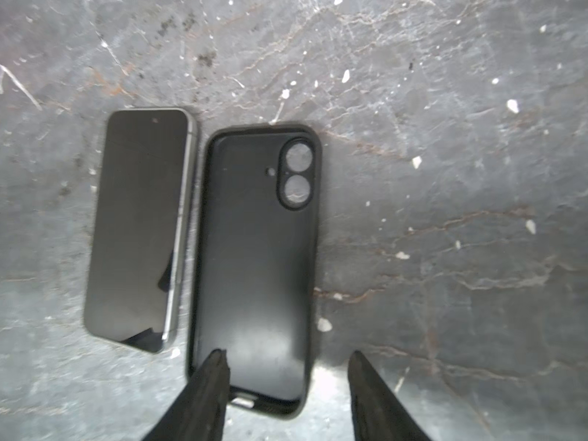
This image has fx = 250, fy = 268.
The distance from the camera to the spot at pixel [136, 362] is 160 millimeters.
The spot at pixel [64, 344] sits 173 millimeters from the camera.
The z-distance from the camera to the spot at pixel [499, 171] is 124 millimeters.
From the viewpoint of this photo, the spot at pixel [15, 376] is 181 millimeters away.
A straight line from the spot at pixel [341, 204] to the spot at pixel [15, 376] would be 268 millimeters long.
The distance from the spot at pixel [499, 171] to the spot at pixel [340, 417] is 143 millimeters.
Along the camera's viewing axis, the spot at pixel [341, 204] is 139 millimeters out.
